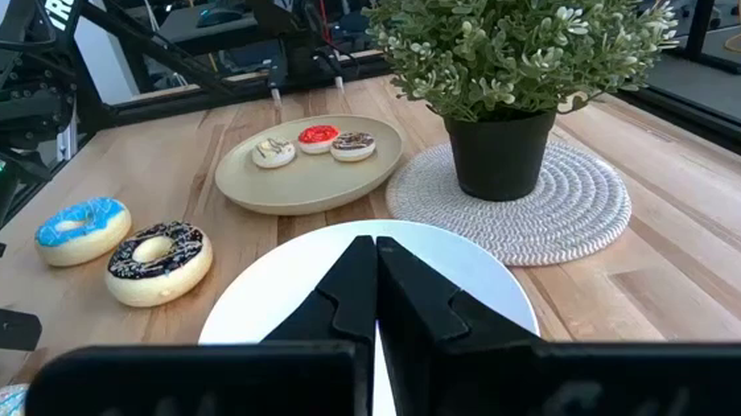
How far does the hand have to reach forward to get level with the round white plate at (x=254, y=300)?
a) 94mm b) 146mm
b
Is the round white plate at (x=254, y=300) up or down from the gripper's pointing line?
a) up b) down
b
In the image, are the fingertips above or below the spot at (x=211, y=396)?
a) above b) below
a
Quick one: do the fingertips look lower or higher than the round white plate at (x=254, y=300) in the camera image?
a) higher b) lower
a
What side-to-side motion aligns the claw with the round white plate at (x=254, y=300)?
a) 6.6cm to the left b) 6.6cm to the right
a
